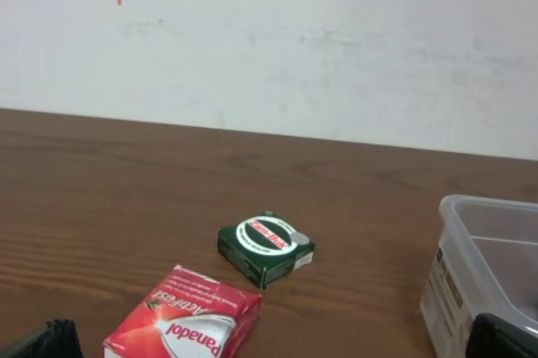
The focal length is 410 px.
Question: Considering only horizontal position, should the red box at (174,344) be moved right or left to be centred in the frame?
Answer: Right

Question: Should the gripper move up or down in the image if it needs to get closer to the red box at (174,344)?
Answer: Down

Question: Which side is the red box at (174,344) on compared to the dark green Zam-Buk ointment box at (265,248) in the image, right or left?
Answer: Left

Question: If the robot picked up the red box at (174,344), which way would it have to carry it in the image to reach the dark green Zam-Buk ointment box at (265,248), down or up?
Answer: Up

